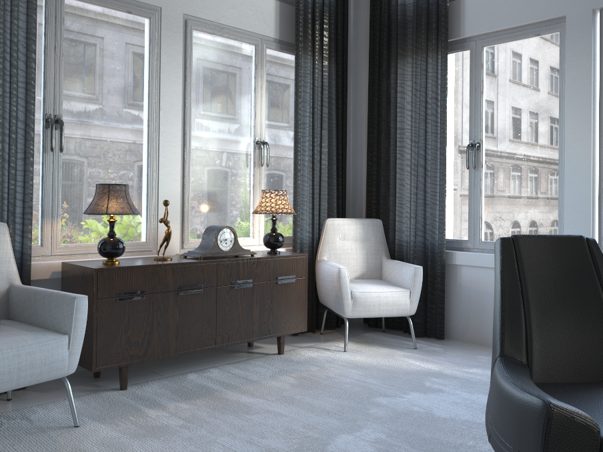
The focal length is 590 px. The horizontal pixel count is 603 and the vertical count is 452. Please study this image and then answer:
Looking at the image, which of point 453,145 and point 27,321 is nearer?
point 27,321

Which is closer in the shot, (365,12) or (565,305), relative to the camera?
(565,305)

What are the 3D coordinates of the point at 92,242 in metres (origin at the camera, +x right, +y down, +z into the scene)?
(-1.16, 0.09, 3.25)

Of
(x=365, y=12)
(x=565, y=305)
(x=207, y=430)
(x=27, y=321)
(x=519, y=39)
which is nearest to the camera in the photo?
(x=565, y=305)

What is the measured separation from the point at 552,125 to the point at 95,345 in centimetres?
293

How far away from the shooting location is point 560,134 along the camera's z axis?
3621 mm

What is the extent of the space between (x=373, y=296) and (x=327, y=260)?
0.56m

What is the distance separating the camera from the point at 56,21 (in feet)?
9.93

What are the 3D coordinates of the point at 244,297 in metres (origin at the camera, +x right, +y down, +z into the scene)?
(-0.32, 0.40, 3.36)

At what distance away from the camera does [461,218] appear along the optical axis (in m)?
4.15

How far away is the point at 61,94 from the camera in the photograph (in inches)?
121

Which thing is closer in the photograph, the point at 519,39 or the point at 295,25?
the point at 519,39

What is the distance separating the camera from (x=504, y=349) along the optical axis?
1.99 meters

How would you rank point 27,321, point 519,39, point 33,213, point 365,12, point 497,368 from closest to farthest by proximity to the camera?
point 497,368, point 27,321, point 33,213, point 519,39, point 365,12

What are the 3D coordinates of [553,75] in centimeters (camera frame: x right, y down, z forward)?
(157, -94, 367)

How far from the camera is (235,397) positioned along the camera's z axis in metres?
2.84

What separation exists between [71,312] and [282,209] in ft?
4.93

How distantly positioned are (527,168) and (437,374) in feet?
4.82

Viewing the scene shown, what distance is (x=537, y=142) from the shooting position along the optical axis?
12.3ft

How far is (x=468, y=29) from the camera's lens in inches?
158

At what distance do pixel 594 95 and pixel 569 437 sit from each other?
263cm

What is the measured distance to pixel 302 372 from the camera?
129 inches

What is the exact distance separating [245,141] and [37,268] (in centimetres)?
160
